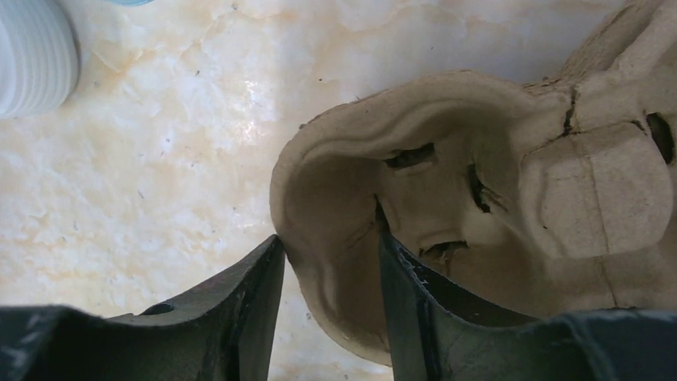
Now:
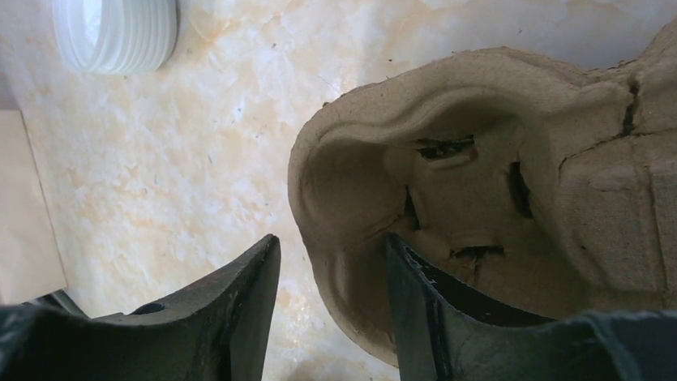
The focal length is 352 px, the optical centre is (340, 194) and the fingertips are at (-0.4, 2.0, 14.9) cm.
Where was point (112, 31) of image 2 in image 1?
[1, 72]
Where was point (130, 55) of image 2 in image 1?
[27, 94]
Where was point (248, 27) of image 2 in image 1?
[165, 56]
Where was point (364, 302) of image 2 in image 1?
[351, 310]
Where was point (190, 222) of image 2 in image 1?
[127, 263]
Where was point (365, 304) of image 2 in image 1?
[352, 311]
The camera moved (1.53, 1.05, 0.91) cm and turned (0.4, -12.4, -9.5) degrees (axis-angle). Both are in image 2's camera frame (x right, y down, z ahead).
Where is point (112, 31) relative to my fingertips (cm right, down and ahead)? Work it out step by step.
Same point in image 1: (1, 72)
Lens distortion: small
Corrected for the turn = (1, 72) rotated by (-0.4, 12.4, 9.5) degrees = (144, 52)
Disparity in x = 144 − 112 = 32 px
Pixels from centre = 144 − 340 = -196 px
Depth = (focal length × move right − pixels from centre × move ahead) ÷ disparity = (352 × 1.53 − (-196) × 0.91) ÷ 32 = (538.56 − (-178.36)) ÷ 32 = 716.92 ÷ 32 = 22.4 cm
Right of the camera ≈ -14.8 cm
Down from the camera ≈ -10.6 cm
From the fingertips = (right, down, depth) − fingertips = (-14.8, -10.6, 22.4) − (-0.4, 2.0, 14.9) = (-14.4, -12.6, 7.5) cm
Between the fingers? no
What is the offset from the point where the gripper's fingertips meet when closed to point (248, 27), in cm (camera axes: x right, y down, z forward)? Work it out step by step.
Same point in image 1: (165, 56)
Lens distortion: small
Corrected for the turn = (165, 56) rotated by (-0.4, 12.4, 9.5) degrees = (274, 49)
Disparity in x = 274 − 248 = 26 px
Pixels from centre = 274 − 340 = -66 px
Depth = (focal length × move right − pixels from centre × move ahead) ÷ disparity = (352 × 1.53 − (-66) × 0.91) ÷ 26 = (538.56 − (-60.06)) ÷ 26 = 598.62 ÷ 26 = 23.0 cm
Right of the camera = (x − centre x) × depth ÷ focal length = (248 − 340) × 23.0 ÷ 352 = -6.0 cm
Down from the camera = (y − centre y) × depth ÷ focal length = (27 − 194) × 23.0 ÷ 352 = -10.9 cm
From the fingertips = (right, down, depth) − fingertips = (-6.0, -10.9, 23.0) − (-0.4, 2.0, 14.9) = (-5.6, -12.9, 8.1) cm
Between the fingers? no
